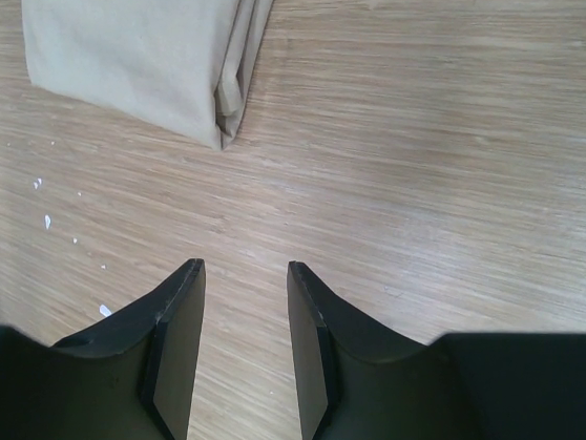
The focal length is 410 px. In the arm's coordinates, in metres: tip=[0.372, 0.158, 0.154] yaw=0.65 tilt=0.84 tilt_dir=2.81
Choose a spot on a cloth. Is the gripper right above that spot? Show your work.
Cloth: pixel (152, 43)
Going straight down, the gripper lands at: (360, 209)
Offset right in the picture ~ -0.158 m
Offset up in the picture ~ 0.113 m
Picture right, in the arm's axes = (cos(yaw), sin(yaw)) = (cos(0.65), sin(0.65)) = (0.796, 0.605)
Picture up, in the arm's axes = (-sin(yaw), cos(yaw)) = (-0.605, 0.796)
Move = offset right * picture right + offset up * picture up = -0.158 * (0.796, 0.605) + 0.113 * (-0.605, 0.796) = (-0.194, -0.006) m
Goal = tip + move = (0.372, 0.158) + (-0.194, -0.006) = (0.178, 0.152) m
Length of the move = sqrt((-0.194)**2 + (-0.006)**2) = 0.194 m
Lined up (within 0.02 m)? 0.194 >= 0.02, so no
